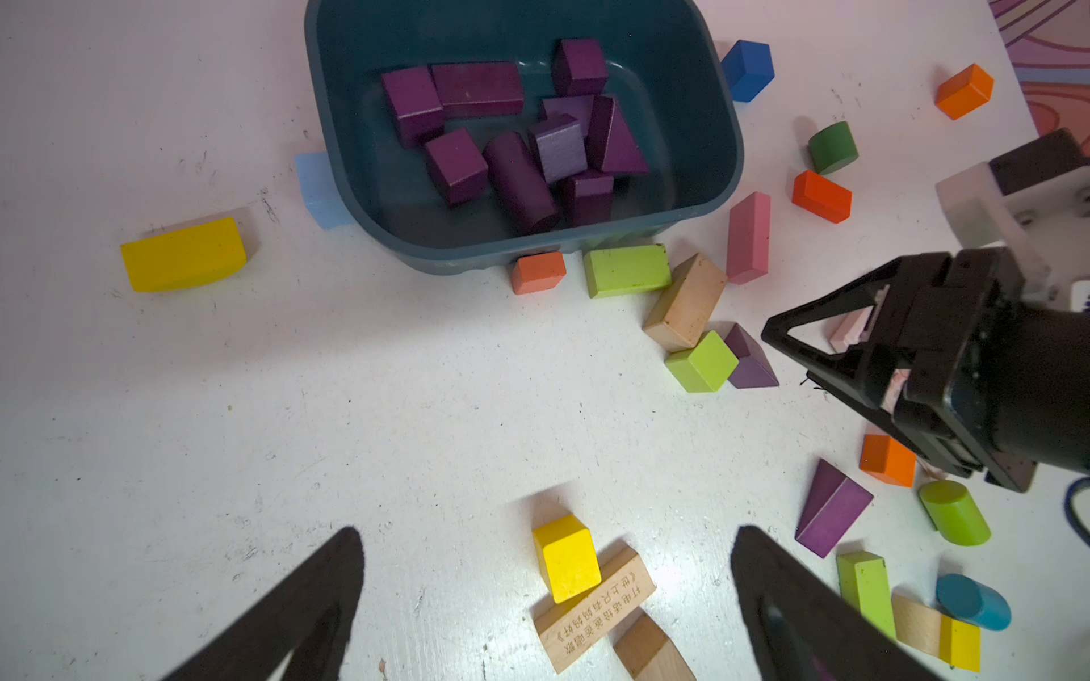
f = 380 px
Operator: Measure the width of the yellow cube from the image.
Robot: 1.3 inches
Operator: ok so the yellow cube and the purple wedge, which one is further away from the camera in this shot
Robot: the purple wedge
